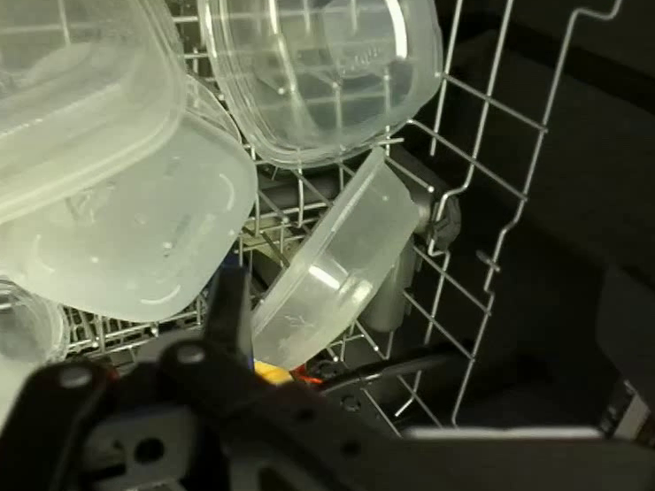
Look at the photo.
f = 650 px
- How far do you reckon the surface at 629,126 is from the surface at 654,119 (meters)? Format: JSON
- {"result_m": 0.018}
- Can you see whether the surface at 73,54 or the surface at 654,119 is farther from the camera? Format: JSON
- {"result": "surface at 654,119"}
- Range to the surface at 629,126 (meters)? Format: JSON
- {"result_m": 0.387}
